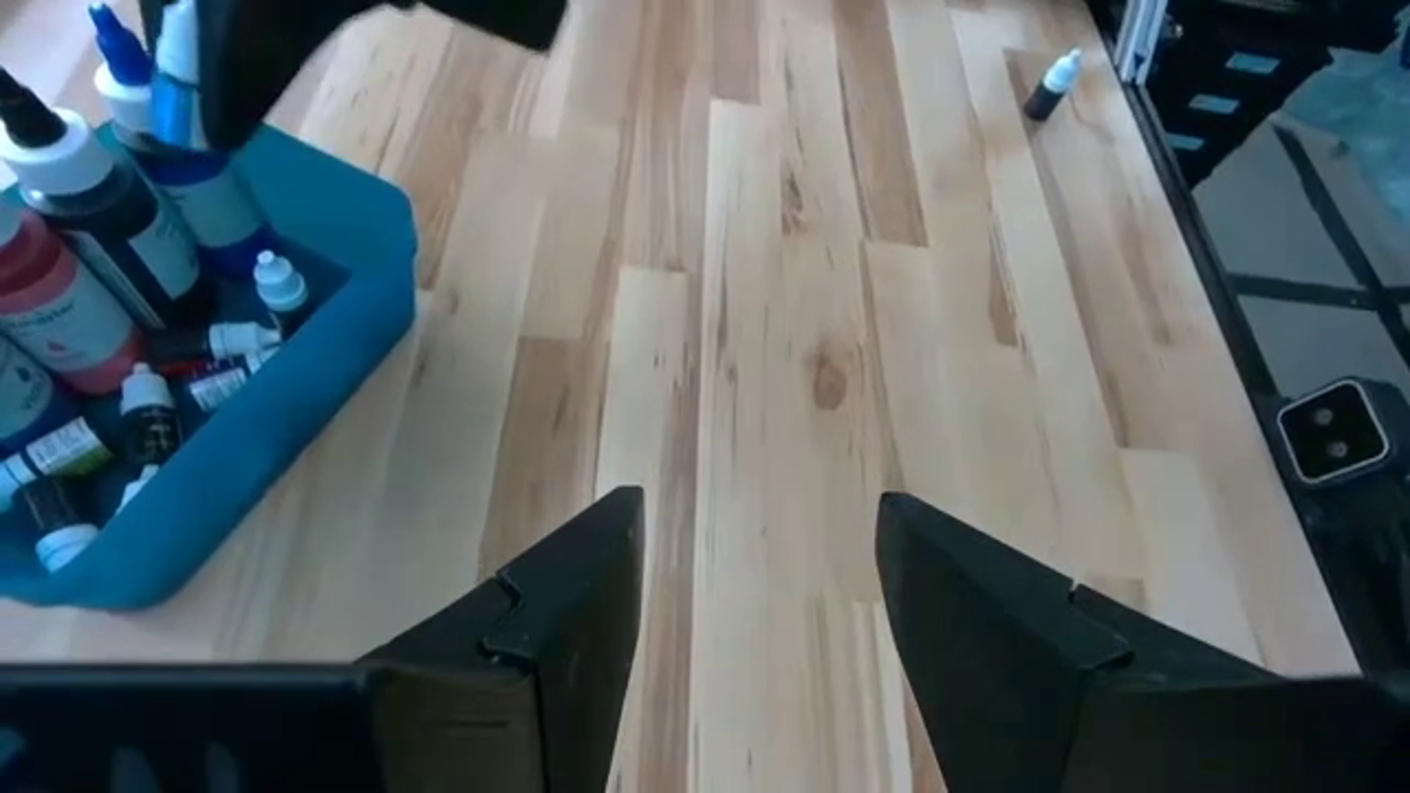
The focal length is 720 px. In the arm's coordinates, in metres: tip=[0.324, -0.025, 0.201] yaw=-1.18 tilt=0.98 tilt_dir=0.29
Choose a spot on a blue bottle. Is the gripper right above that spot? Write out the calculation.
Blue bottle: pixel (192, 177)
Going straight down, the gripper lands at: (656, 758)
Offset right in the image ≈ -0.203 m
Offset up in the image ≈ 0.190 m
Image right, in the arm's axes = (cos(yaw), sin(yaw)) = (cos(-1.18), sin(-1.18)) = (0.381, -0.925)
Image up, in the arm's axes = (-sin(yaw), cos(yaw)) = (0.925, 0.381)
Move = offset right × image right + offset up × image up = -0.203 × (0.381, -0.925) + 0.190 × (0.925, 0.381) = (0.098, 0.260) m
Target = tip + move = (0.324, -0.025) + (0.098, 0.260) = (0.422, 0.235) m
Distance to move = √(0.098² + 0.260²) = 0.278 m
Lined up (within 0.02 m)? 0.278 ≥ 0.02, so no
